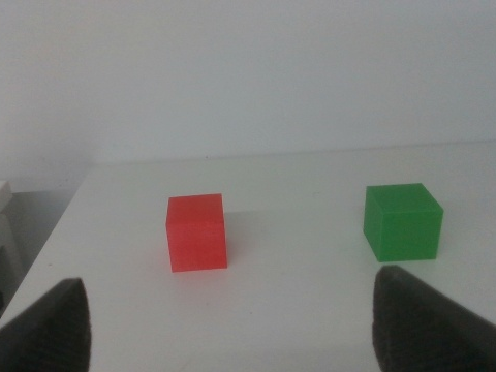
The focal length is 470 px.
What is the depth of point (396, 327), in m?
0.104
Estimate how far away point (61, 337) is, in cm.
9.8
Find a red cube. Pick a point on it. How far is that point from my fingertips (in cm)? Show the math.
Where the fingertips would meet: pixel (239, 300), depth ≈ 11.9 cm
Red cube: pixel (195, 216), depth ≈ 40.0 cm
Ahead = object depth − fingertip depth = 40.0 − 11.9 = 28.1 cm
Right of the fingertips ≈ -2.9 cm
Down from the fingertips ≈ -0.5 cm
Straight-line distance = √(ahead² + right² + down²) = √(28.1² + (-2.9)² + (-0.5)²) = 28.3 cm
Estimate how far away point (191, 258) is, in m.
0.406
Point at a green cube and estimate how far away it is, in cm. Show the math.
Pixel: (402, 208)
Edges: (363, 224), (442, 220)
Size in pixels = √((442 − 363)² + (224 − 220)²) = 79 px
Physical size ≈ 6.7 cm
Depth = focal length × physical size / size in pixels = 470 × 6.7 / 79 = 39.9 cm
